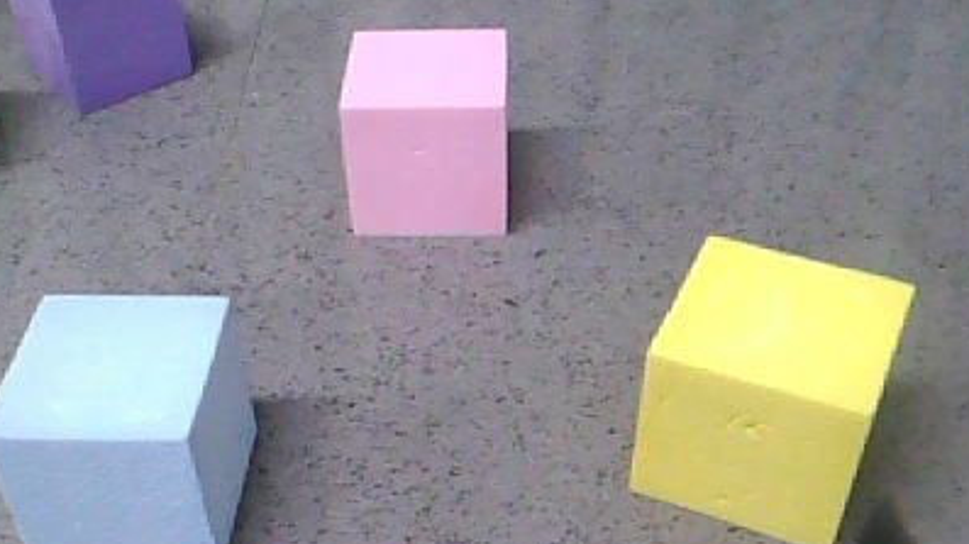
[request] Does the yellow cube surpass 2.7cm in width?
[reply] Yes
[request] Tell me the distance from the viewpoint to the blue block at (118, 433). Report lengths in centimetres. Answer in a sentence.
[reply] The camera's distance to the blue block at (118, 433) comes out to 32.6cm.
